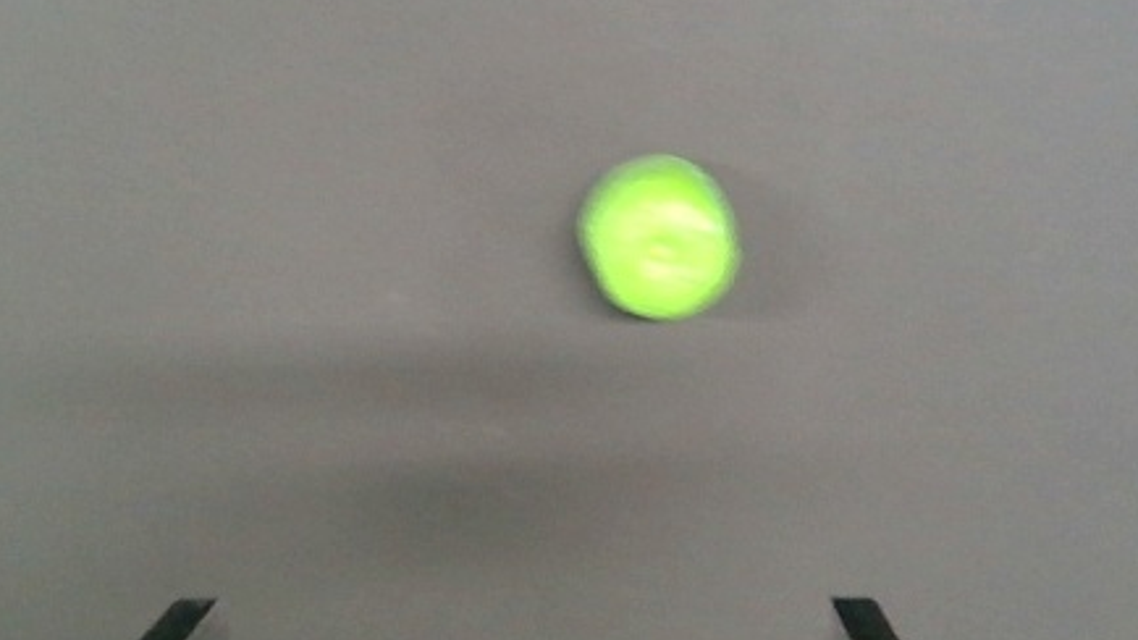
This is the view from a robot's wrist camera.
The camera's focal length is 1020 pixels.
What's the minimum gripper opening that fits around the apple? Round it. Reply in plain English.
The width across the apple works out to 7 cm.

